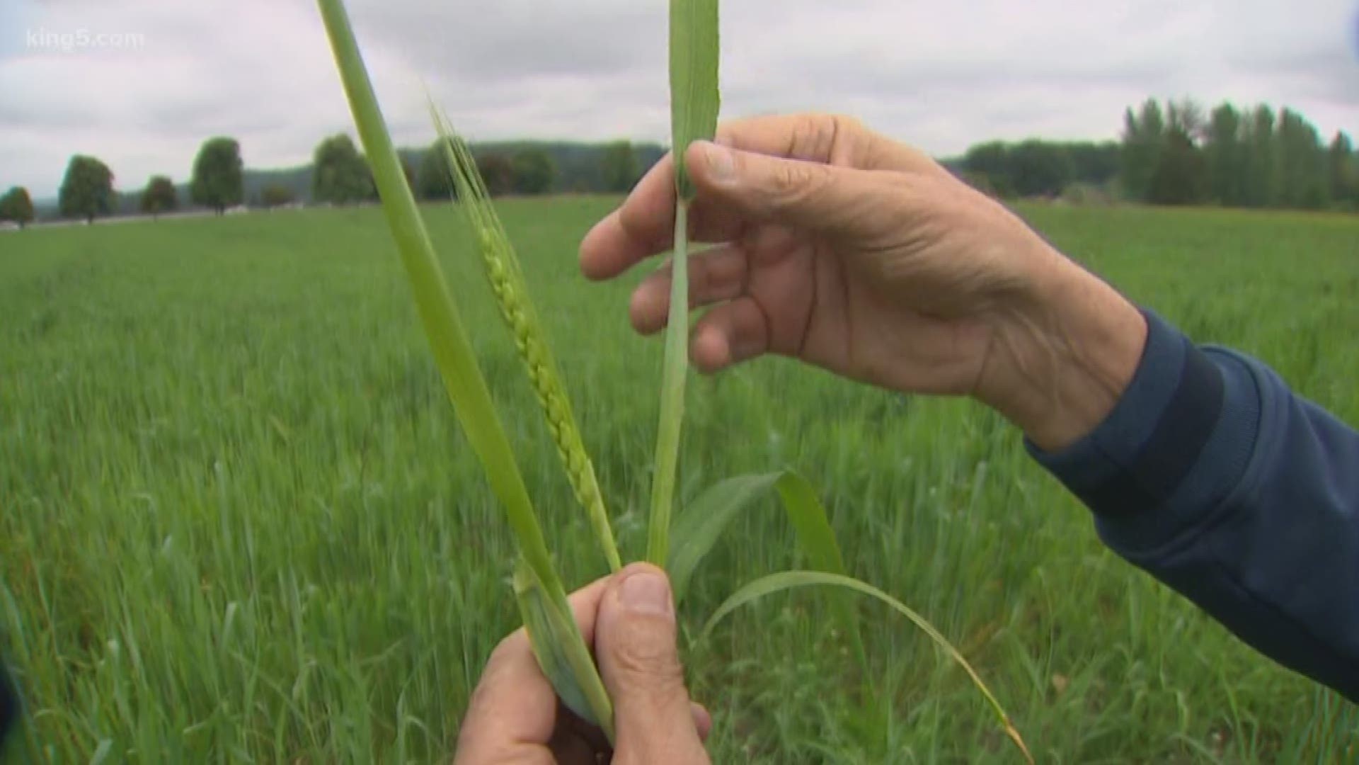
what is distance of the green leaf blade seen at 868,591 to the camera
I need it in centimetres. -> 50.6 cm
